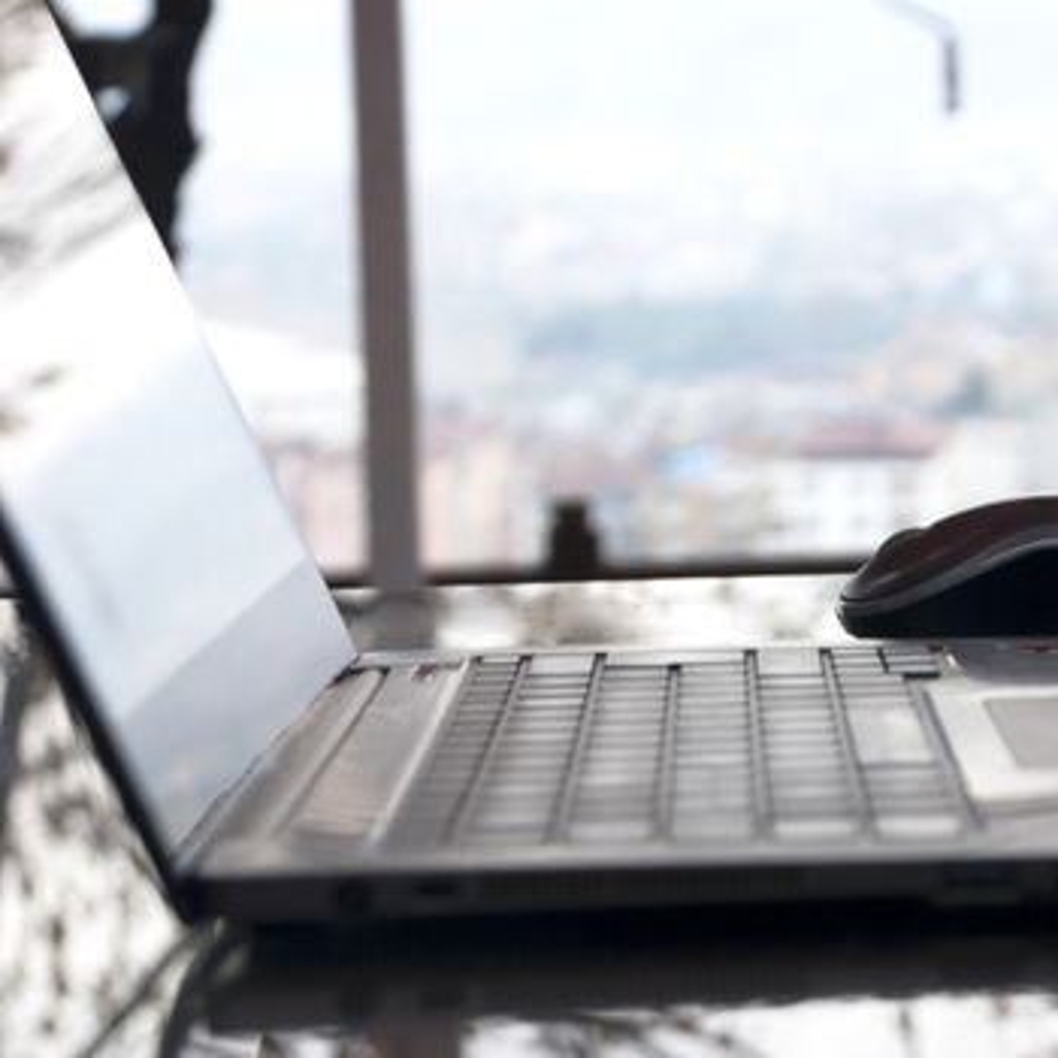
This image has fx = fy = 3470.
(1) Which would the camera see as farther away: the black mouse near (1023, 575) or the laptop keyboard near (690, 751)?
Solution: the black mouse
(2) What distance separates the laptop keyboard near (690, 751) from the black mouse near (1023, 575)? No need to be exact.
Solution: ~0.18 m
